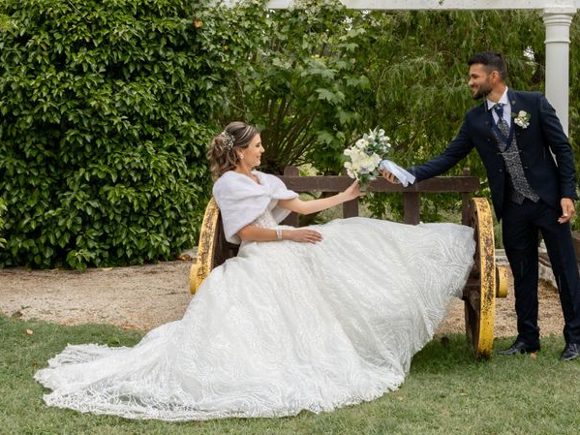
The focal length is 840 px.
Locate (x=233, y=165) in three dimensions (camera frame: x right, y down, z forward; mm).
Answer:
(-304, -283, 4556)

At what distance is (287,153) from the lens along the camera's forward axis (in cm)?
954

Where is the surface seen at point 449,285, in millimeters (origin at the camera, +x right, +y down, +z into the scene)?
(833, 353, 4389)

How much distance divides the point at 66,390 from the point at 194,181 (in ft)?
15.3

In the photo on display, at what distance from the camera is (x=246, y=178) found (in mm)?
4557

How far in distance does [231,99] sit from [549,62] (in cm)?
329

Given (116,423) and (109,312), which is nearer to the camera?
(116,423)

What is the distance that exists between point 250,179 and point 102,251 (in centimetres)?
382

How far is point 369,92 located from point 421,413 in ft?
16.4

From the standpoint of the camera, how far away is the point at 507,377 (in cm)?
422

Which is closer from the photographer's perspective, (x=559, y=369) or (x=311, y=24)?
(x=559, y=369)

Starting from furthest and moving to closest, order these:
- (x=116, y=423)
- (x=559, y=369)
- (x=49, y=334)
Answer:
(x=49, y=334) > (x=559, y=369) > (x=116, y=423)

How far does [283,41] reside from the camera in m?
8.40

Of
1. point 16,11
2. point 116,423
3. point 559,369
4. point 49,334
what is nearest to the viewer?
point 116,423

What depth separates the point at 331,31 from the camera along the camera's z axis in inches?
318

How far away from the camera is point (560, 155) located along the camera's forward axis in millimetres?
4472

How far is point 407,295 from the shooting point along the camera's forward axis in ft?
14.0

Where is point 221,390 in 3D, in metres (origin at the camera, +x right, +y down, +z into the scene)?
(-0.30, 0.76, 3.70)

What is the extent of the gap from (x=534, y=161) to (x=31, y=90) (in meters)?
4.88

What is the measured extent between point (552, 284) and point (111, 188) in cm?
403

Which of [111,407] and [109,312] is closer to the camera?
[111,407]

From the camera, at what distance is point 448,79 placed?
807 centimetres

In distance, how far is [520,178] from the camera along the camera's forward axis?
14.9 feet
